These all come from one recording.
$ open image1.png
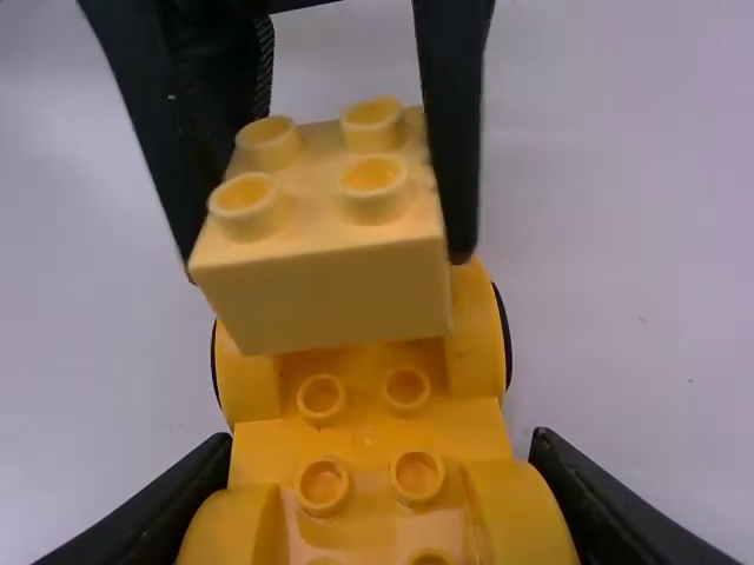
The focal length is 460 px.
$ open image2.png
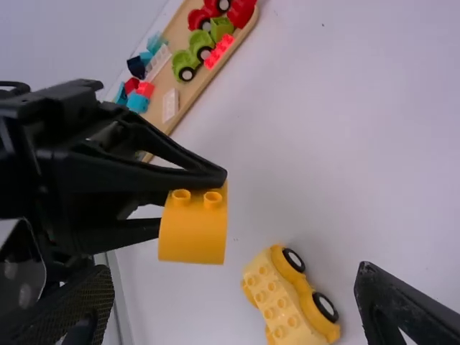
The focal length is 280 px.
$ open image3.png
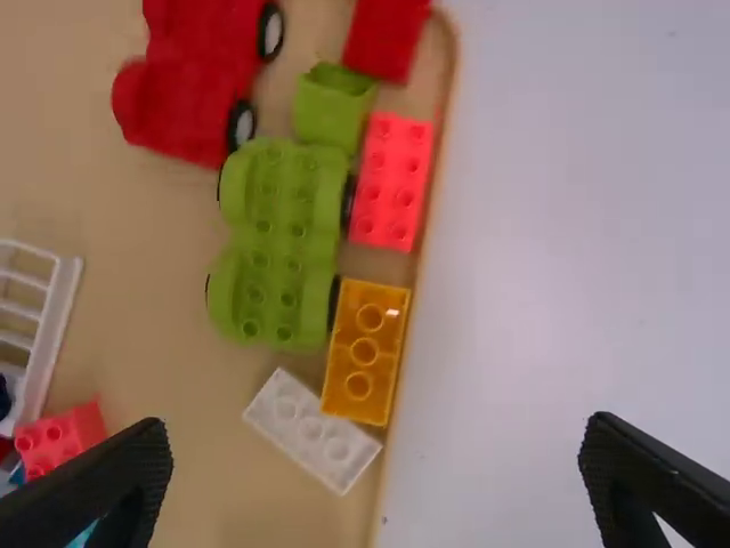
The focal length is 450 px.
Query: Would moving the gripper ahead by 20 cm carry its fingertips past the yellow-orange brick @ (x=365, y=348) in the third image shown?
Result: Yes
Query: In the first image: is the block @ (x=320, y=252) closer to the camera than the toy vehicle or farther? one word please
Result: Closer
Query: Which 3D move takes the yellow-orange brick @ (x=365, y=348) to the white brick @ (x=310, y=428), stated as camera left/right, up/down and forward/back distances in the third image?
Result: 2.7 cm to the left / 4.1 cm down / 1.4 cm forward
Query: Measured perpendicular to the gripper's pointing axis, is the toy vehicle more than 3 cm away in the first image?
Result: No
